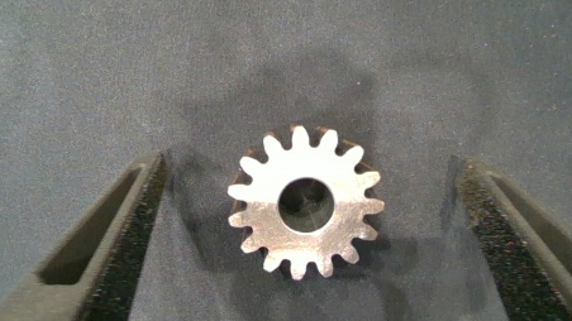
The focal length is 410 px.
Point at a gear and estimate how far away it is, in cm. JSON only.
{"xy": [308, 205], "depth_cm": 13.1}
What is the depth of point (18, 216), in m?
0.13
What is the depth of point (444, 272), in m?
0.14
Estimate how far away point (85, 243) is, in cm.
8.9
